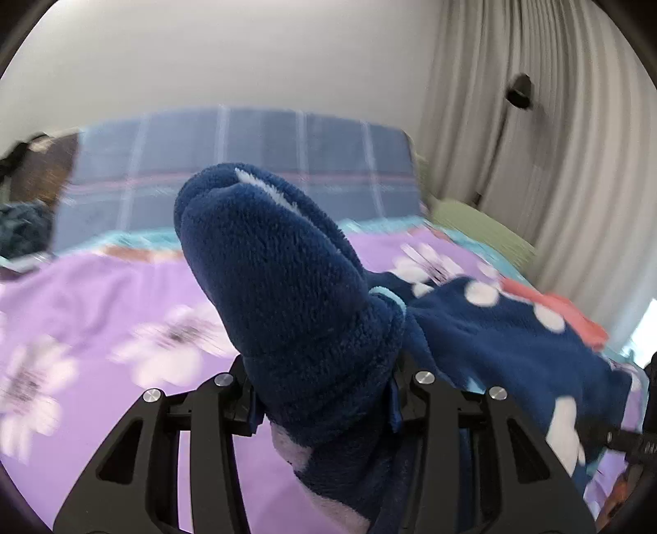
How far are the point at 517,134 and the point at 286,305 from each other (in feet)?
4.39

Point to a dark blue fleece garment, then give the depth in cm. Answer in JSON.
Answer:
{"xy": [296, 296], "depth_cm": 7.0}

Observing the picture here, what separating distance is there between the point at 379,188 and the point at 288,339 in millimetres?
1041

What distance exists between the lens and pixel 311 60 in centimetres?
88.0

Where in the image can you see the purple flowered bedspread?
(103, 312)

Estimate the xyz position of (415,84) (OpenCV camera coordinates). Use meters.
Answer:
(0.539, -1.095, 1.154)

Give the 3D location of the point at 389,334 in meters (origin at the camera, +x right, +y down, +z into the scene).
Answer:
(0.023, 0.025, 0.089)

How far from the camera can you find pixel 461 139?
1.10m

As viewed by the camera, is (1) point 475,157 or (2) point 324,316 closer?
(2) point 324,316

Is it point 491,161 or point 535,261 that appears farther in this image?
point 491,161

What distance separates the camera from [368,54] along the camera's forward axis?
96.4cm

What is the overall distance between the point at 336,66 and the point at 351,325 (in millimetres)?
1316

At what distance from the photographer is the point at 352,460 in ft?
0.26

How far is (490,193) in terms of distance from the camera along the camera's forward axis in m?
1.03

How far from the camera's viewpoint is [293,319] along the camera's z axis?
0.07 m

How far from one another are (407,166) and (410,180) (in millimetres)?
80

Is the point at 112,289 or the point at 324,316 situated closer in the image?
the point at 324,316

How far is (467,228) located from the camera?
3.231ft

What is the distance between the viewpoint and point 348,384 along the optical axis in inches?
3.02

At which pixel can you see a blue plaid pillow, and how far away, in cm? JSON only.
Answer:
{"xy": [263, 140], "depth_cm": 81.5}
